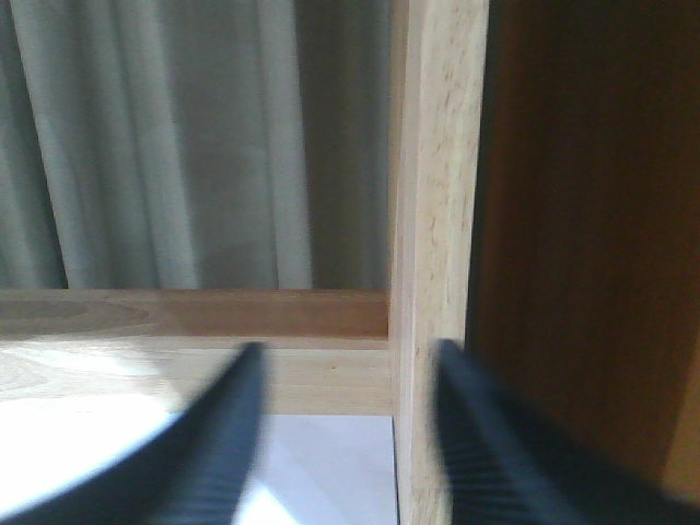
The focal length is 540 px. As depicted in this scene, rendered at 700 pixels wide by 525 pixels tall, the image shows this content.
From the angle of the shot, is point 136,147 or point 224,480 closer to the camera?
point 224,480

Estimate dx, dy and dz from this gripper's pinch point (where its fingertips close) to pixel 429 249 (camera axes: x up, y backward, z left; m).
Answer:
(0.028, -0.038, -0.024)

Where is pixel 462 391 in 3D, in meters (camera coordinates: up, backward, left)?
(-0.025, -0.093, -0.020)

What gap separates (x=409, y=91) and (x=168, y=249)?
0.50m

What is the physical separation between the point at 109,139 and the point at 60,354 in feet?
0.80

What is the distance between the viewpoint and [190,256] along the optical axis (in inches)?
23.75

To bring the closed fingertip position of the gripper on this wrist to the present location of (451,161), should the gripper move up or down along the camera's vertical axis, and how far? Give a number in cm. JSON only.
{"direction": "up", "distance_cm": 5.3}

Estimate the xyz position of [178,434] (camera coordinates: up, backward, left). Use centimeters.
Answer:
(-2.8, -8.0, 2.5)

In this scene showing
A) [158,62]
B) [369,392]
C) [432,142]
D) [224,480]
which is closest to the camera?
[224,480]

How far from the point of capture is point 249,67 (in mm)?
542

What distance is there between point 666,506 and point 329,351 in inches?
13.67

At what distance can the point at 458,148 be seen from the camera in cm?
14.7

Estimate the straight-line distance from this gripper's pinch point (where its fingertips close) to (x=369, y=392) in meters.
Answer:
0.26

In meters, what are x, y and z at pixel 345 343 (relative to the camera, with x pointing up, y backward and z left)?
(-0.075, -0.407, 0.002)

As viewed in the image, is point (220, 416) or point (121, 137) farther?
point (121, 137)

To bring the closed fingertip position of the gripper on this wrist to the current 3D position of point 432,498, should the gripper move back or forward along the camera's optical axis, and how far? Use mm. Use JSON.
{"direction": "forward", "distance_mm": 55}

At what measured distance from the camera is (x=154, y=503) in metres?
0.06

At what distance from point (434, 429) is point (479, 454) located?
0.095 ft

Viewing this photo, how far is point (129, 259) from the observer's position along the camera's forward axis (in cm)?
60.0

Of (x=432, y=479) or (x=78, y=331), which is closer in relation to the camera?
(x=432, y=479)

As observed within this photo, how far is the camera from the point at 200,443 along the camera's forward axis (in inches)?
3.02

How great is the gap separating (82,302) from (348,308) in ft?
0.77

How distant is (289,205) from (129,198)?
16.8 cm

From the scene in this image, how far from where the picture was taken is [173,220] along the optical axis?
59.6cm

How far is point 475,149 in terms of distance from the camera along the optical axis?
0.490 ft

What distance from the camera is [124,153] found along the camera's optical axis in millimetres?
563

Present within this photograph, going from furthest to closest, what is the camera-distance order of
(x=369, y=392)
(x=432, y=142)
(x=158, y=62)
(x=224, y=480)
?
(x=158, y=62), (x=369, y=392), (x=432, y=142), (x=224, y=480)
